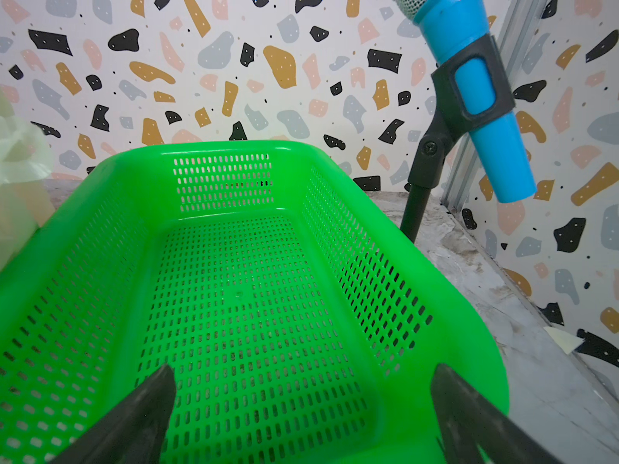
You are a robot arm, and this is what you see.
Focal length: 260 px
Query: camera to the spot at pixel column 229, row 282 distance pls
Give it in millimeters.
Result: Depth: 284 mm.
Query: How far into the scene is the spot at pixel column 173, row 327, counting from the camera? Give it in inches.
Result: The depth is 9.3 in.
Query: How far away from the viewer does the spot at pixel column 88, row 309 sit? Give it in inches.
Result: Estimated at 7.5 in.
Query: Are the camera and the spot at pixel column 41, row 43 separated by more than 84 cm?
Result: nope
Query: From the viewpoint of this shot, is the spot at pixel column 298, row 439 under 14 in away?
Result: yep
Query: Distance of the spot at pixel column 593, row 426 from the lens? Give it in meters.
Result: I'd estimate 0.201 m.
